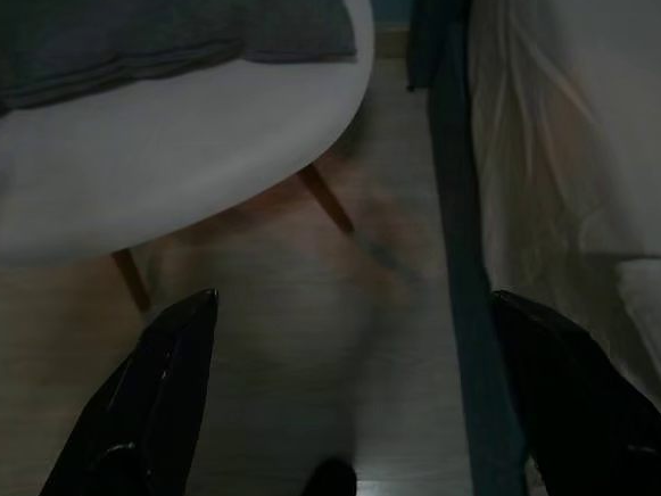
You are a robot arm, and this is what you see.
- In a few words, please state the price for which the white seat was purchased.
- Cannot be determined from the photo.
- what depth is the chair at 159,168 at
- Around 38.2 cm.
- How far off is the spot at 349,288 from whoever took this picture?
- Around 79.3 cm.
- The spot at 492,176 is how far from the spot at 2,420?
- Around 88.8 cm.
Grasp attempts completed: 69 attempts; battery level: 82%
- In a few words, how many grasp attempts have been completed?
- 69 attempts
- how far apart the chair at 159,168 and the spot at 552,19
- Around 36.3 cm.
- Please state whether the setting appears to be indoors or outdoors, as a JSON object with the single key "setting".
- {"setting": "indoors"}
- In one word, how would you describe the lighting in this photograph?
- Dim
